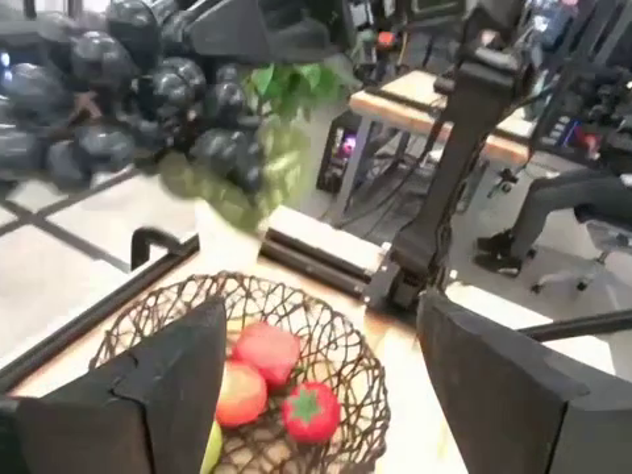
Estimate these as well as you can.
deeper of the spot at pixel <88, 333> and the spot at pixel <594, 119> ... the spot at pixel <594, 119>
the spot at pixel <591, 90> depth estimate ... 2.34 metres
depth at the spot at pixel <123, 225> ... 2.26 metres
range the spot at pixel <560, 315> to the spot at pixel <591, 90> ... 1.19 metres
depth gap the spot at pixel <560, 315> vs the spot at pixel <229, 269> ... 1.60 metres
3D distance between the spot at pixel <88, 333> and the spot at pixel <582, 217> ... 2.45 metres
